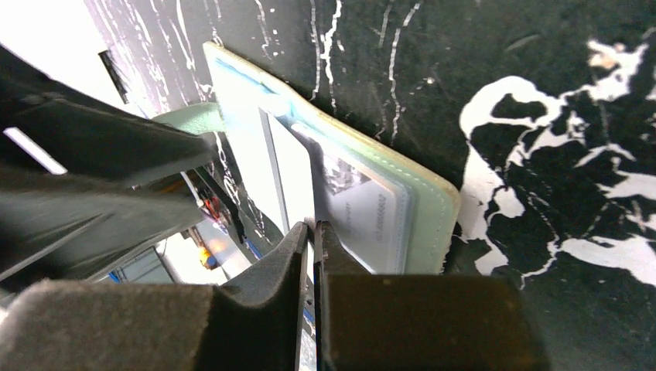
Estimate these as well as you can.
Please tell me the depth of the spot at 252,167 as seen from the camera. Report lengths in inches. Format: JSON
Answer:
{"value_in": 8.1}
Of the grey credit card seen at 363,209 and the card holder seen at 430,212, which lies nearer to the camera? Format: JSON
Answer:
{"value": "card holder"}
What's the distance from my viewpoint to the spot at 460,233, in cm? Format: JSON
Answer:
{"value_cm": 10.1}
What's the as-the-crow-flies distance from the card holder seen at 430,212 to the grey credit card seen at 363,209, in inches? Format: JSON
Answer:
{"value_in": 1.2}
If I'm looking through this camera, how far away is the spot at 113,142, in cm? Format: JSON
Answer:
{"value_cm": 16.7}
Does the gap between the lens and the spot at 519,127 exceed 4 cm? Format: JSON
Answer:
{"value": true}
